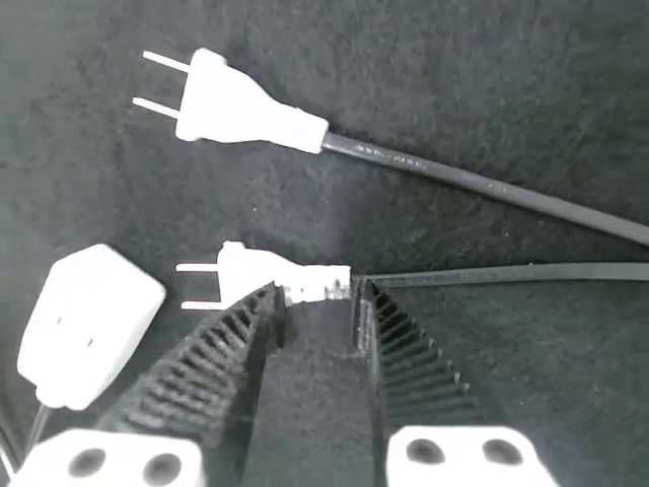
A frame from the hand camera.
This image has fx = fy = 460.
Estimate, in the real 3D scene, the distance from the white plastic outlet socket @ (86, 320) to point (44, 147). About 2.3 inches
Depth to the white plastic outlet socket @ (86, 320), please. About 5.7 inches
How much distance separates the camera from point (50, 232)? About 6.4 inches
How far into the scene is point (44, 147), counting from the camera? About 6.0 inches
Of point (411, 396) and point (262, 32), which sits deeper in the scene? Point (262, 32)
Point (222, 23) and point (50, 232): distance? About 3.7 inches
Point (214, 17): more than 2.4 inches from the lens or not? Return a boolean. True
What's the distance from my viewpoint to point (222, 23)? About 5.1 inches
